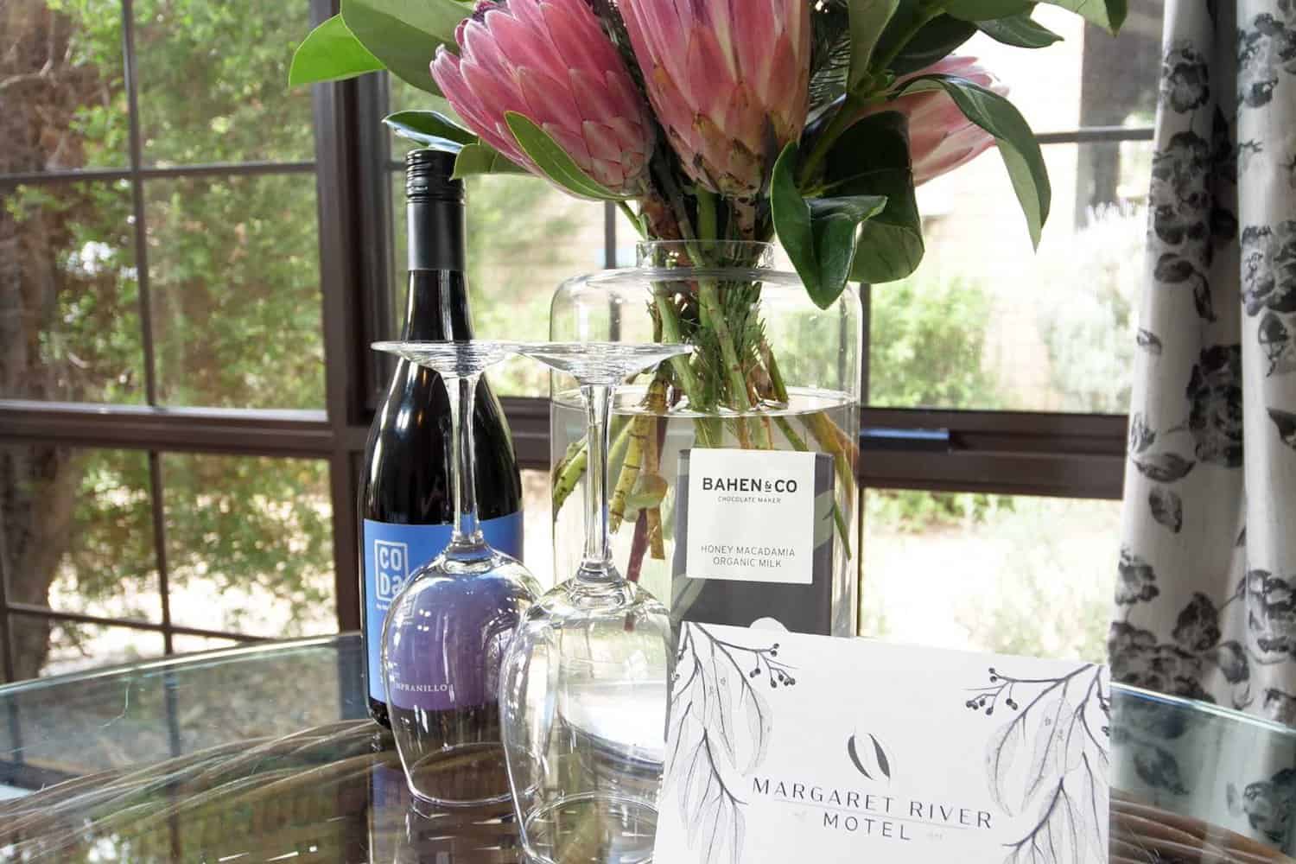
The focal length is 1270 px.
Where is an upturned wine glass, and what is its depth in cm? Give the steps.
Location: (455, 619)
Endpoints: (447, 806), (463, 344)
Apparent size = √((463 - 447)² + (806 - 344)²) = 462 px
Actual size ≈ 20.2 cm
Distance from the camera = focal length · actual size / apparent size = 1270 · 20.2 / 462 = 55.5 cm
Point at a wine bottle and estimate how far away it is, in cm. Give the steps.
Location: (425, 422)
Endpoints: (386, 724), (448, 153)
Apparent size = √((448 - 386)² + (724 - 153)²) = 574 px
Actual size ≈ 30.8 cm
Distance from the camera = focal length · actual size / apparent size = 1270 · 30.8 / 574 = 68.1 cm
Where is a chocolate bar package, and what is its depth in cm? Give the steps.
Location: (757, 542)
Endpoints: (707, 448), (808, 632)
Apparent size = √((808 - 707)² + (632 - 448)²) = 210 px
Actual size ≈ 8.7 cm
Distance from the camera = focal length · actual size / apparent size = 1270 · 8.7 / 210 = 52.6 cm
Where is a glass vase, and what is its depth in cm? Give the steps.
Location: (713, 409)
Endpoints: (678, 241), (756, 618)
Apparent size = √((756 - 678)² + (618 - 241)²) = 385 px
Actual size ≈ 16.5 cm
Distance from the camera = focal length · actual size / apparent size = 1270 · 16.5 / 385 = 54.4 cm
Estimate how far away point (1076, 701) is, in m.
0.456
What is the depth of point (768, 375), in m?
0.542
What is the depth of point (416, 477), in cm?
69.5
